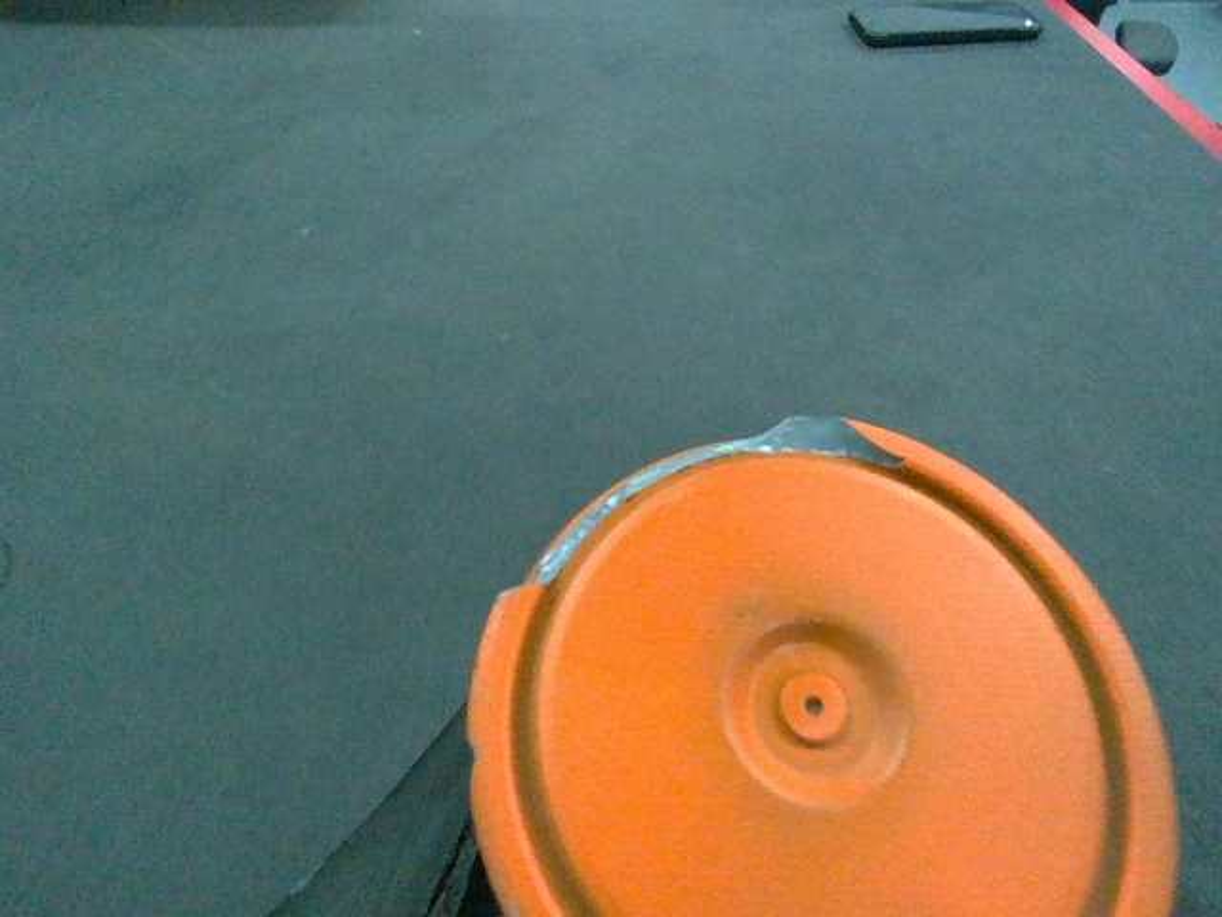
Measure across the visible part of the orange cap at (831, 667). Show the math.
True size ~ 5.4 cm
Opposite edges: (476, 667), (1137, 667)
Apparent size = 1137 - 476 = 661 px
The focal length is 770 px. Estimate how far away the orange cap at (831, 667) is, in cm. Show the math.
Distance = focal length * true size / apparent size = 770 * 5.4 / 661 = 6.3 cm
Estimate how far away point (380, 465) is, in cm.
33.9
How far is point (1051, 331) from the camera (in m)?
0.406
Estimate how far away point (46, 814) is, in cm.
23.7
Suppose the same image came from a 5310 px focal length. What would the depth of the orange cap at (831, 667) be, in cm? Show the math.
Distance = focal length * true size / apparent size = 5310 * 5.4 / 661 = 43.4 cm
